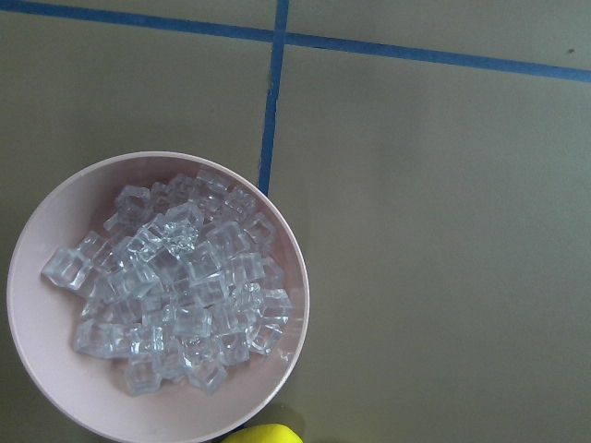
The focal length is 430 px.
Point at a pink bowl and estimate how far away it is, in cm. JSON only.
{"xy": [85, 385], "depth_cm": 31.7}
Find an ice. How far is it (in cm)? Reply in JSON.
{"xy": [142, 378], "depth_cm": 33.8}
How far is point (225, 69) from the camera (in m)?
0.372
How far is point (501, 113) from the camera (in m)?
0.382
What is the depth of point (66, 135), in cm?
37.1
